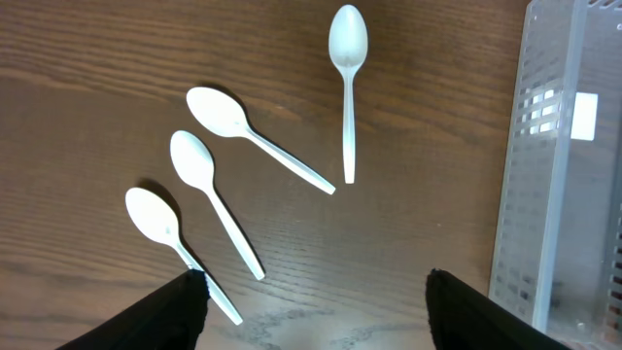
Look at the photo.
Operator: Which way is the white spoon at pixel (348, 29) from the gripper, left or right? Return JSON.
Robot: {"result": "right"}
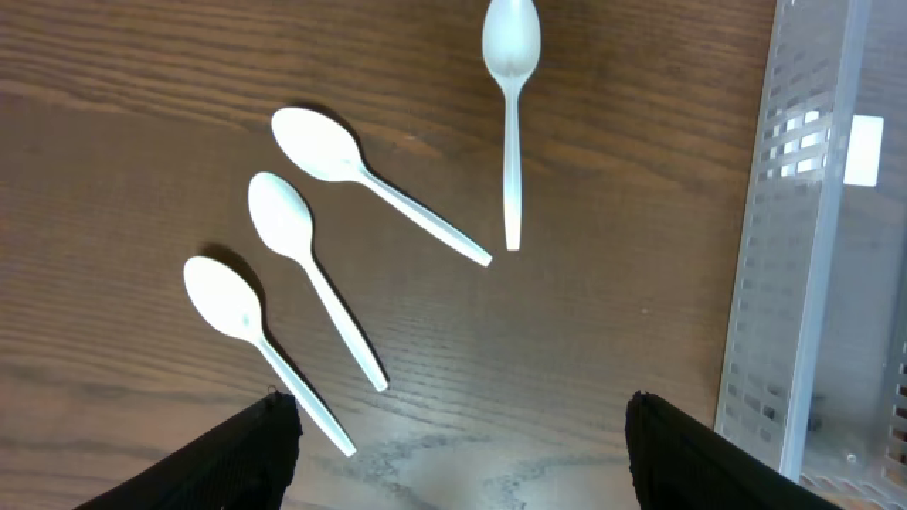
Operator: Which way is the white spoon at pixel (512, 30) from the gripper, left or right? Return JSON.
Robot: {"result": "right"}
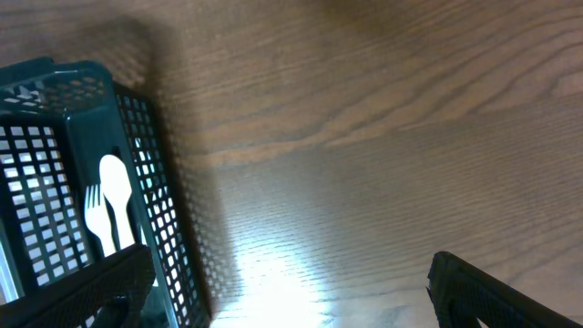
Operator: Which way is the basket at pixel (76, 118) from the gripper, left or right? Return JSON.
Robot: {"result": "left"}
